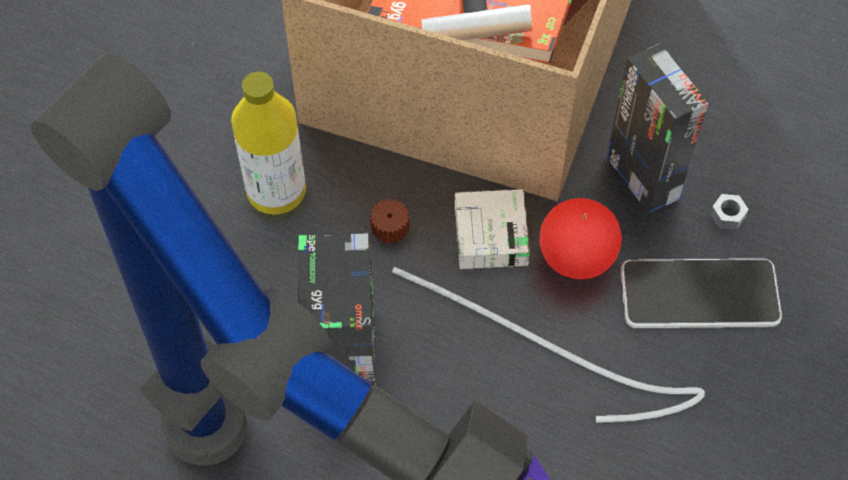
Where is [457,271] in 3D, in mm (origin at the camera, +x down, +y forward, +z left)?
(33, 1444, -35)

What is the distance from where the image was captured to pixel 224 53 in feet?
5.201

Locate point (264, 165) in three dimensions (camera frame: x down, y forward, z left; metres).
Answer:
(-0.075, 1.396, 0.160)

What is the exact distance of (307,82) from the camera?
4.797ft

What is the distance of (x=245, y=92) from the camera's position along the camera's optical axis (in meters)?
1.325

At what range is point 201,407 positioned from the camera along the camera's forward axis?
1.238 m

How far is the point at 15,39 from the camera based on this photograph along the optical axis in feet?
5.235

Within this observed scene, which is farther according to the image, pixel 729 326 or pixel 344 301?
pixel 729 326

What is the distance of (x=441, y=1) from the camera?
1457 mm

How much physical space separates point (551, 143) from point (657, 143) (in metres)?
0.105

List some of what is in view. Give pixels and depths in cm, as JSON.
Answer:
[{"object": "box", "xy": [341, 296], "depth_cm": 125.1}, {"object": "bottle", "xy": [268, 146], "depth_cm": 136.7}]

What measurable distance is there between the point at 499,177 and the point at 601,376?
0.811 feet

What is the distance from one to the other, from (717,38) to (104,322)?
757mm

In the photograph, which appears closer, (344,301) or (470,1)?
(344,301)

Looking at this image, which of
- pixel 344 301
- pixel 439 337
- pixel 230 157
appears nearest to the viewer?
pixel 344 301

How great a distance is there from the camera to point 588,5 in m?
1.616

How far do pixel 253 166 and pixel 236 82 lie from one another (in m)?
0.197

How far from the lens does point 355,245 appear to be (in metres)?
1.277
